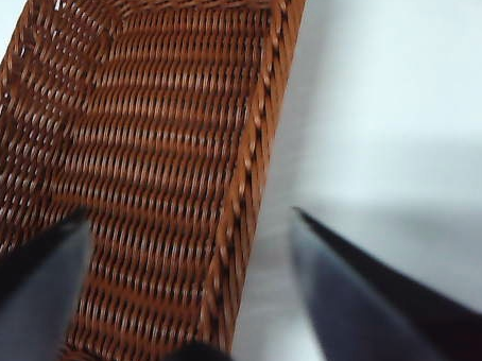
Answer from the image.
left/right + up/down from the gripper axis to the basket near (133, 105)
Left: 4.1 cm, down: 3.6 cm.
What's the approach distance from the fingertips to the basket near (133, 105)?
Approximately 21.8 cm.
